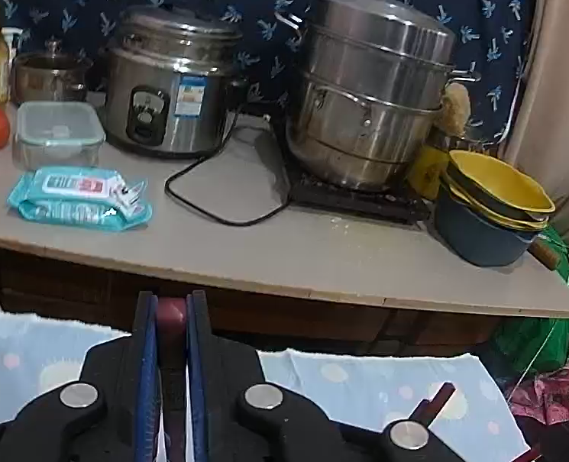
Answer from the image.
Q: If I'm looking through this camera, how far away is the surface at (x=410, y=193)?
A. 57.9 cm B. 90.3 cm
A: B
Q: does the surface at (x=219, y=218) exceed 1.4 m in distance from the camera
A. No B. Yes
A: A
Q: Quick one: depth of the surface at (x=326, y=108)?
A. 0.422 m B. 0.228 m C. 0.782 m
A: C
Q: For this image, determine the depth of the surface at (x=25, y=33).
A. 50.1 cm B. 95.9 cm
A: B
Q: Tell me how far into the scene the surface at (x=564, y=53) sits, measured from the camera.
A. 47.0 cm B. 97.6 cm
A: B
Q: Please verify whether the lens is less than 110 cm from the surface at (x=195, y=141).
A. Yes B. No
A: A
